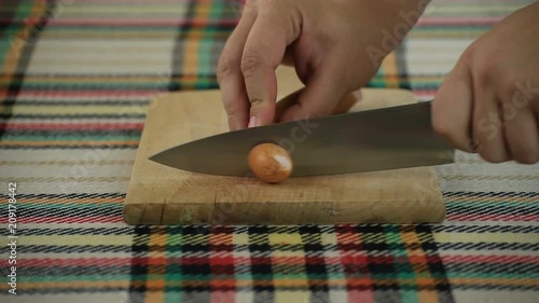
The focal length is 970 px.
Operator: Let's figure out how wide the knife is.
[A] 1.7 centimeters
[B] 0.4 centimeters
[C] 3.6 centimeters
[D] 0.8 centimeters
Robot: [C] 3.6 centimeters
